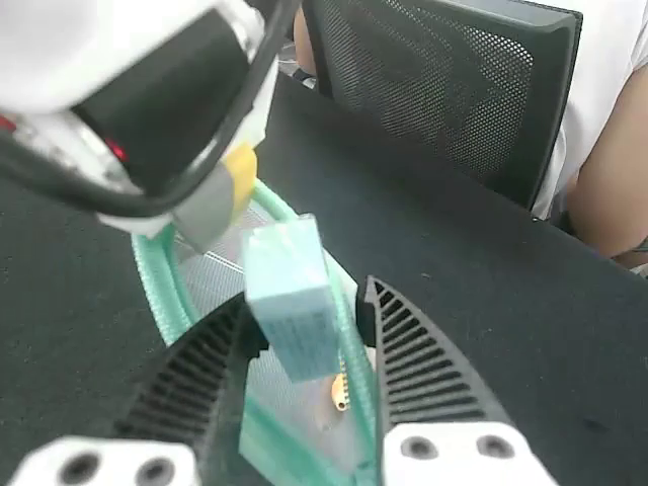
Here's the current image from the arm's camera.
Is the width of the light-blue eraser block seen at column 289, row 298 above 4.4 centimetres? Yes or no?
no
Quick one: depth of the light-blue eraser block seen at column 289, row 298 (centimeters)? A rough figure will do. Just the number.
11
